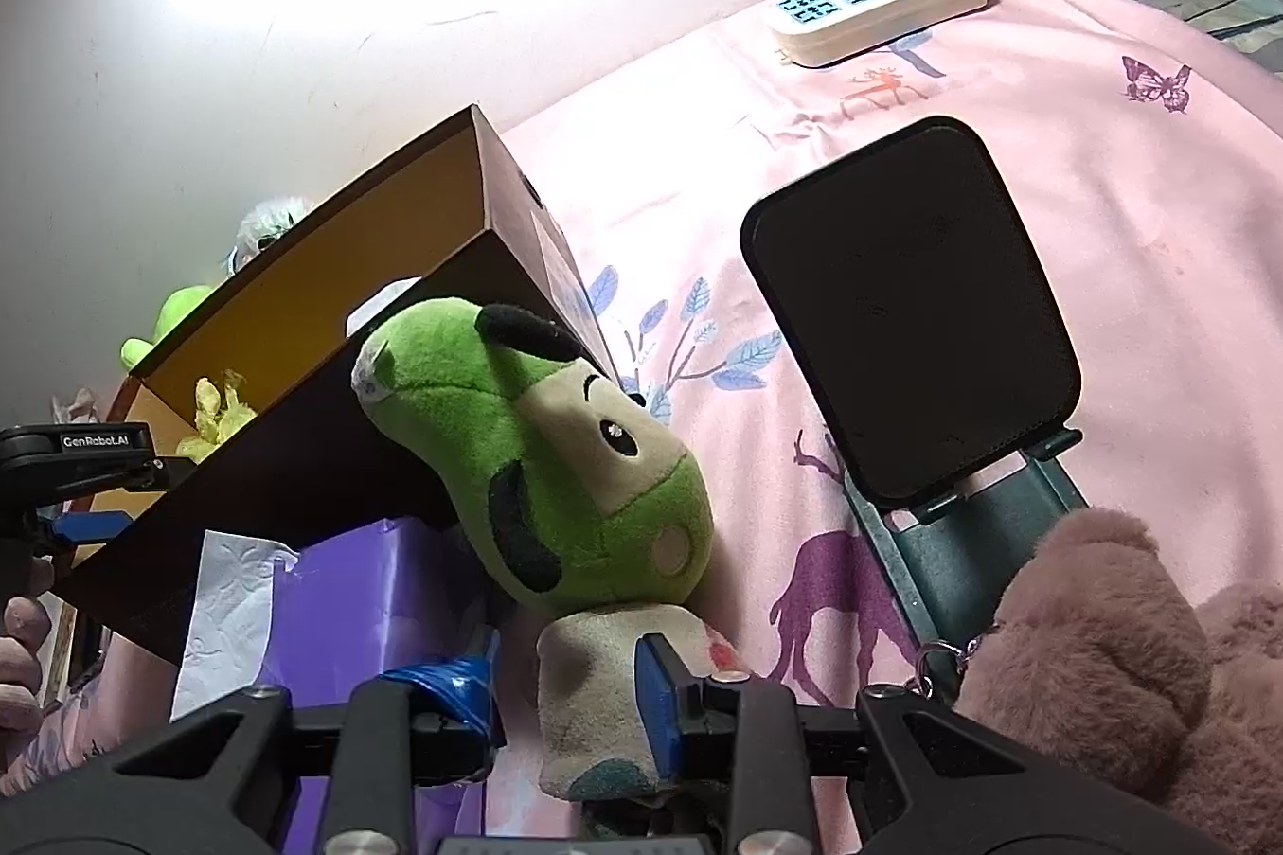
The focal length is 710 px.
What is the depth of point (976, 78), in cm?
33.5
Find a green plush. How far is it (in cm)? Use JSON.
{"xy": [578, 499], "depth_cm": 20.4}
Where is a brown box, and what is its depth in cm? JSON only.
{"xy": [452, 212], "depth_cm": 43.4}
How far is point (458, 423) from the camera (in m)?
0.21
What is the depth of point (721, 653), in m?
0.19
